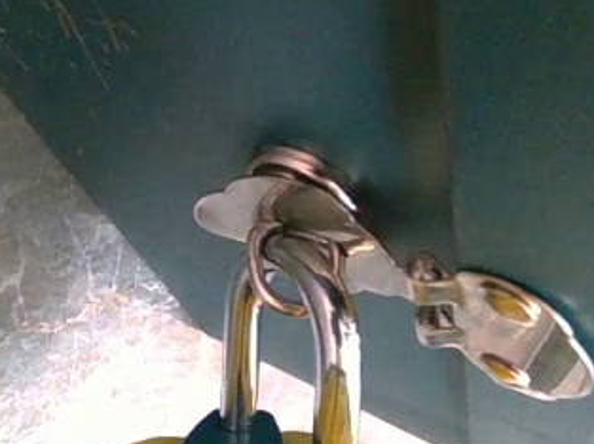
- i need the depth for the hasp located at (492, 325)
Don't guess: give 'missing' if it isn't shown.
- roughly 6.8 cm
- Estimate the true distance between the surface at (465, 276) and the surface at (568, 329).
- roughly 0.9 cm
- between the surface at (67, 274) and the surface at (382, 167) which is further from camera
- the surface at (67, 274)
